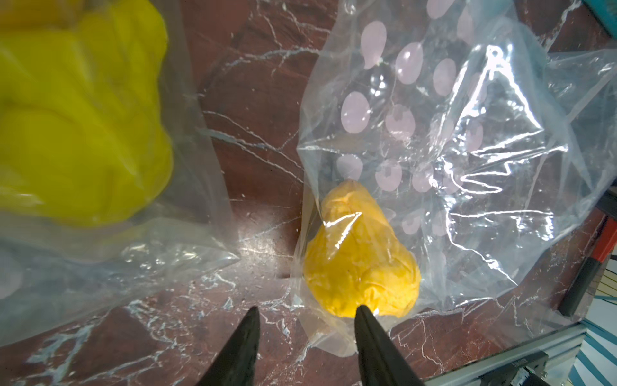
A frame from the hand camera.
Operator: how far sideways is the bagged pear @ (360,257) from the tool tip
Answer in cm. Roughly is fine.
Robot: The side-to-side move that centers the gripper on the bagged pear @ (360,257) is 3 cm to the right.
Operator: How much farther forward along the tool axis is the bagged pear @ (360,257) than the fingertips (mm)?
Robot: The bagged pear @ (360,257) lies ahead of the gripper tips, along the gripper axis, by 34 mm.
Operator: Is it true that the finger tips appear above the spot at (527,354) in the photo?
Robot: Yes.
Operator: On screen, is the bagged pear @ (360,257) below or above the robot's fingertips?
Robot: In the image, the bagged pear @ (360,257) is above the robot's fingertips.
